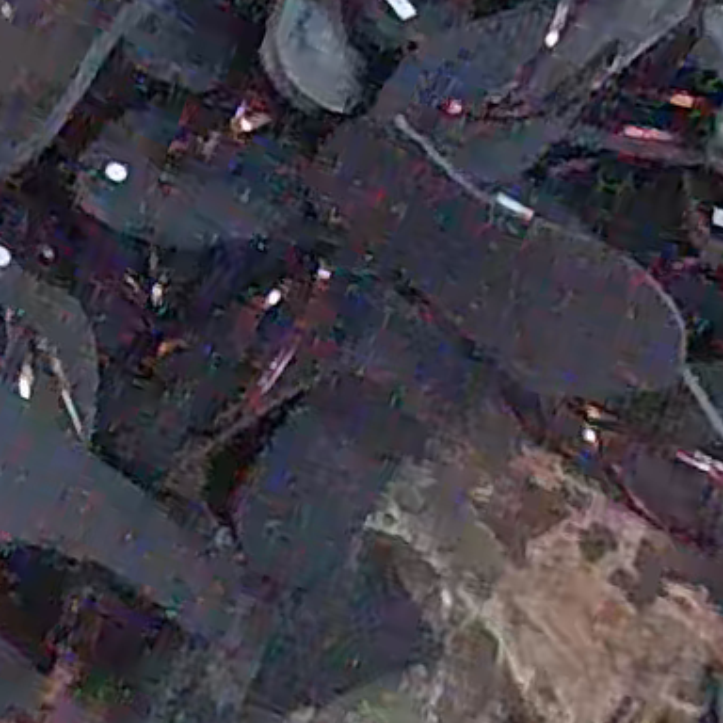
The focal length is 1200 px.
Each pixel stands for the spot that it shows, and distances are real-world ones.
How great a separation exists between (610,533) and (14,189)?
1.326ft

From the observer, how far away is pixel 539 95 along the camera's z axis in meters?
0.738

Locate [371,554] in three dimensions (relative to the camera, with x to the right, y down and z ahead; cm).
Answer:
(0.6, 11.3, 71.1)

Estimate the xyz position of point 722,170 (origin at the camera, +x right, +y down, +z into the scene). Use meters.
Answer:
(0.220, -0.117, 0.742)

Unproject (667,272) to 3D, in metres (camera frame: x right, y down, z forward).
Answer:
(0.188, -0.055, 0.748)

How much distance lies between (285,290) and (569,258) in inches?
6.98

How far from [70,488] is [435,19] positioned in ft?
1.168

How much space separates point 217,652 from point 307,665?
0.051m

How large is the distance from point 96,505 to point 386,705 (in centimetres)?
19.6

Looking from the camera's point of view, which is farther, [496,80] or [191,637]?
[496,80]

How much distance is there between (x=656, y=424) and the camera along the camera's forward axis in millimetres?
741

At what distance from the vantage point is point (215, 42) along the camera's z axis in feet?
2.326

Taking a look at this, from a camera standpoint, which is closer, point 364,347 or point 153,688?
point 153,688

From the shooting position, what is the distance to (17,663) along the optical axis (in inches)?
25.57

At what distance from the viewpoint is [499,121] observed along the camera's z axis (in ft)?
2.413

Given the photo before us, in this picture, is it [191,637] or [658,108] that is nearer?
[191,637]

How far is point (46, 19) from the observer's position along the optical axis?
68.3cm

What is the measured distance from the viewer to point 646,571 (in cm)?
72.3

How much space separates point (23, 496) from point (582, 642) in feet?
1.072

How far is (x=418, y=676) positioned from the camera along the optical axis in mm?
687

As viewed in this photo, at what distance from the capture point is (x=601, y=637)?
70.4 cm
